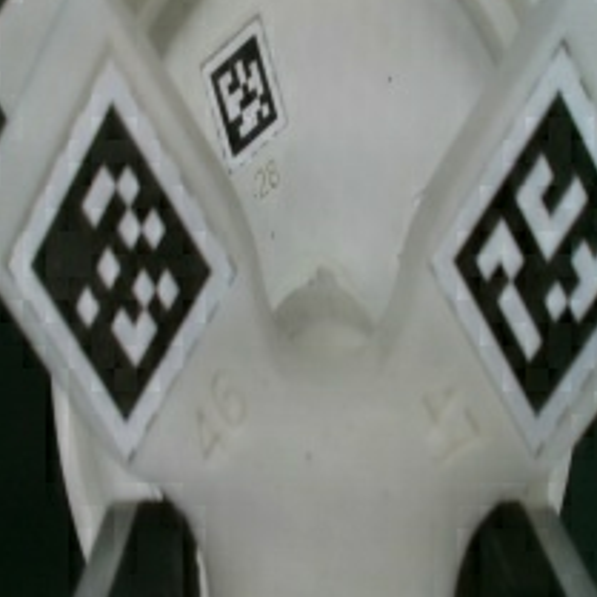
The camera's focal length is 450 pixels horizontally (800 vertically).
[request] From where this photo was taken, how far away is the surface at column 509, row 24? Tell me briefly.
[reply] Looks like 16.0 cm.
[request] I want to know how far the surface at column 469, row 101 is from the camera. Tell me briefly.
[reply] 16.9 cm or so.
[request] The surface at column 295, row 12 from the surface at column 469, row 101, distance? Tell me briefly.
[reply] Around 6.9 cm, point to point.
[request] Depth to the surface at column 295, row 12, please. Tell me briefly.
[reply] Estimated at 17.5 cm.
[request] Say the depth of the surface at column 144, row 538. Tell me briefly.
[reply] It's roughly 6.6 cm from the lens.
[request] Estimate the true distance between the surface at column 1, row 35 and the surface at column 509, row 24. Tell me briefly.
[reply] About 17.3 cm, straight-line.
